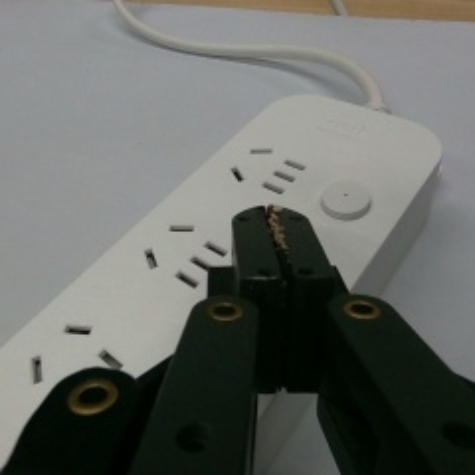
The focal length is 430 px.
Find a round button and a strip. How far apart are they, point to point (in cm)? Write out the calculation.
Round button: at (345, 200), depth ≈ 12.8 cm
Strip: at (107, 287), depth ≈ 12.1 cm
Gap across the image ≈ 7.3 cm
Depth gap = 12.8 - 12.1 = 0.7 cm
Straight-line distance = √(gap across the image² + depth gap²) = √(7.3² + 0.7²) = 7.3 cm
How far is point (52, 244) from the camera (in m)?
0.182
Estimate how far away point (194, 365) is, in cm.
6.1
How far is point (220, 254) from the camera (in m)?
0.124
